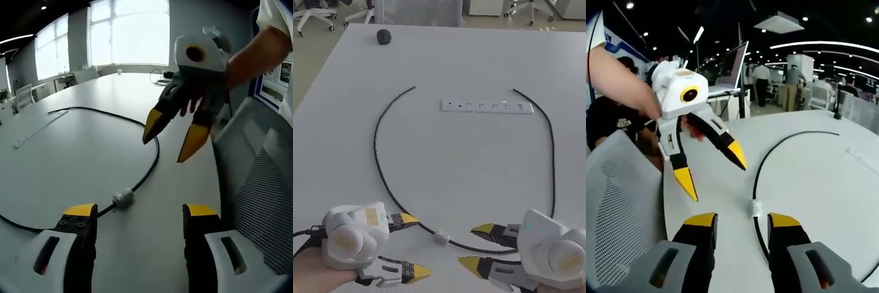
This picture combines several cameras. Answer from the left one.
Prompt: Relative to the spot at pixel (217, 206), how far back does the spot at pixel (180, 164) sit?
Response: By about 8.2 cm.

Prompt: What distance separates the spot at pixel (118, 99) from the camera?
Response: Roughly 60.9 cm.

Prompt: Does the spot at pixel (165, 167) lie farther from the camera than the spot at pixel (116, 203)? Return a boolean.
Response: True

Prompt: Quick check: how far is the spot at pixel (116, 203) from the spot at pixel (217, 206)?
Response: My estimate is 16.4 cm.

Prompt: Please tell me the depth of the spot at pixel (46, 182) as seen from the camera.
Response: That's 19.5 cm.

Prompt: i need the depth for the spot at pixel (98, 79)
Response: Looks like 139.7 cm.

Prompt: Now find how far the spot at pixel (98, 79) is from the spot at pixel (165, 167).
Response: That's roughly 159.2 cm.

